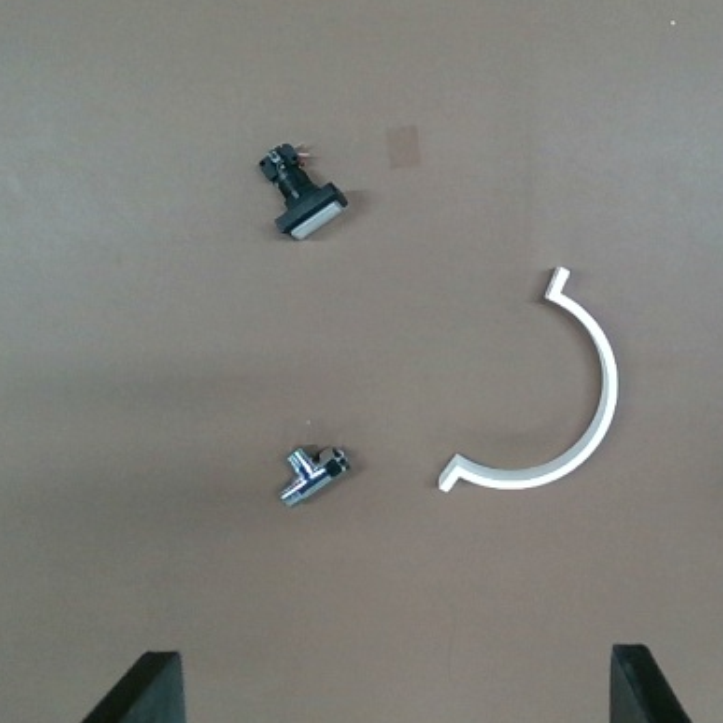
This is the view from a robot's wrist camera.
**How far ahead of the fingertips is the white curved strip @ (460, 467), measured along the gripper's pointing direction?**
Close to 40.6 centimetres.

**Lateral shift needed to align the end effector with the white curved strip @ (460, 467)?**
Looks like 2.0 centimetres right.

